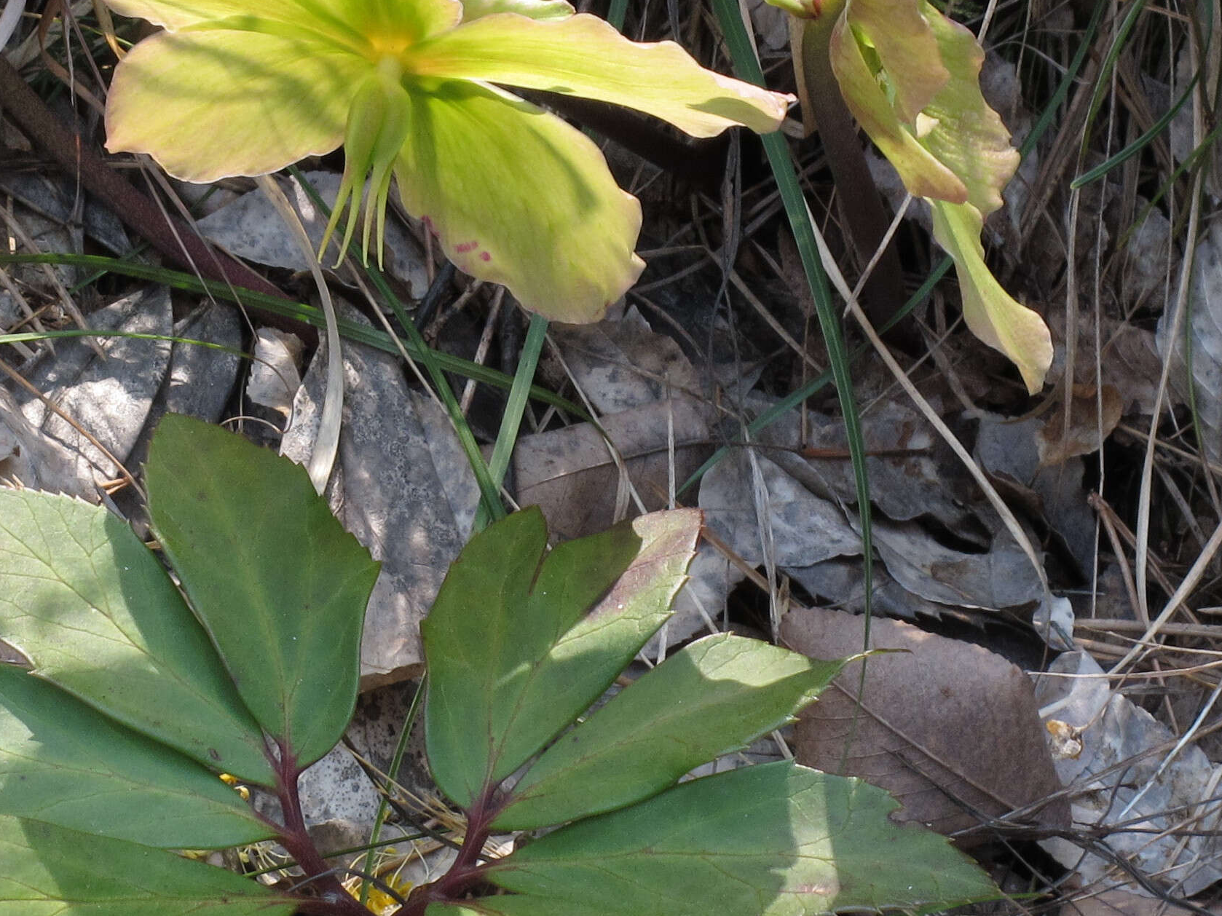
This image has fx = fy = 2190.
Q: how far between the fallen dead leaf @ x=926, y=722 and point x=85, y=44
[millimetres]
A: 155 mm
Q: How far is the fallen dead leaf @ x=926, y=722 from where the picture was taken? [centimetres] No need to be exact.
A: 29 cm
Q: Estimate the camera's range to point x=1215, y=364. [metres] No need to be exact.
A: 0.32 m
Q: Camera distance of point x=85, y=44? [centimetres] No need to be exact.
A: 33 cm
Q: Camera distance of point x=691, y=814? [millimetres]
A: 253 mm
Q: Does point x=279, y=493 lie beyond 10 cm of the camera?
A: yes
